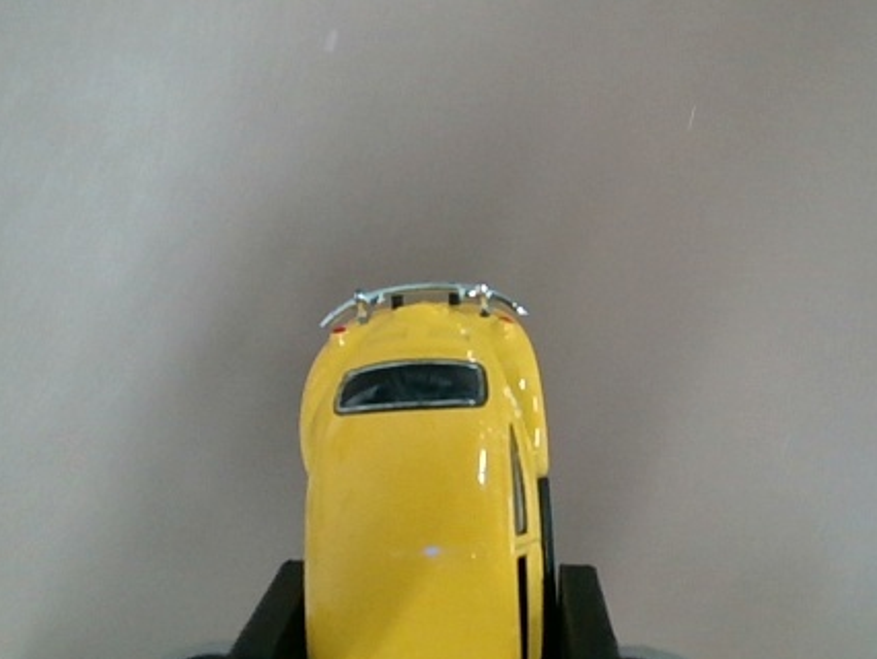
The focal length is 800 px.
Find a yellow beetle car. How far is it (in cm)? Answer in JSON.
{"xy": [421, 417], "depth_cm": 14.5}
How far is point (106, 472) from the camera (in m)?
0.327
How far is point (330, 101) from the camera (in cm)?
33.9
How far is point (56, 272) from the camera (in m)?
0.313
